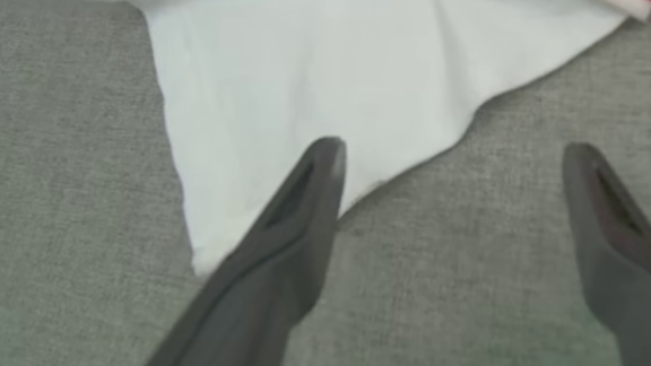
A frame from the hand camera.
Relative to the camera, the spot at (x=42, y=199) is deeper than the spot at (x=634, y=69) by 7.9 cm.
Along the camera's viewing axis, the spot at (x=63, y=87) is 19.6 cm out.
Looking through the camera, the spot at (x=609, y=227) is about 7.8 cm away.
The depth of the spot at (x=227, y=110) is 15.8 cm.
